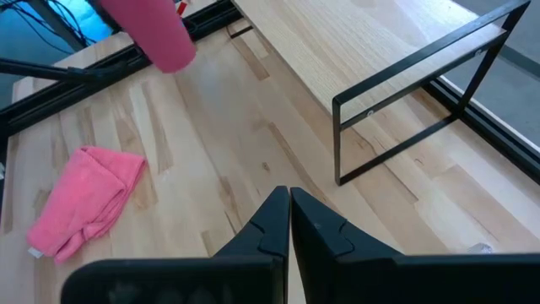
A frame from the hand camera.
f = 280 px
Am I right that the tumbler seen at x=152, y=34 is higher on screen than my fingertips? Yes.
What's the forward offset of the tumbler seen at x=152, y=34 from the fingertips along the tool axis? Around 271 millimeters.
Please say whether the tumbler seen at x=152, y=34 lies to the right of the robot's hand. No.
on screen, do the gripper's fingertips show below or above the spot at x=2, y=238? Above.
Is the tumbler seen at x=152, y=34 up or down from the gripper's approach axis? Up.
